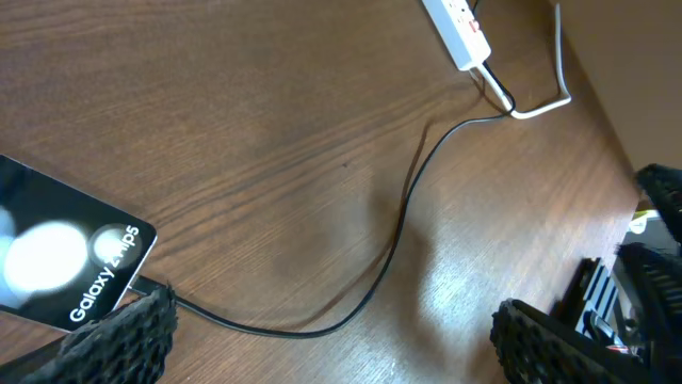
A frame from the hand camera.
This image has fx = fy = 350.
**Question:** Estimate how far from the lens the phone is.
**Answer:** Roughly 199 millimeters

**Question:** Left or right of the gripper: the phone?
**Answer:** Left

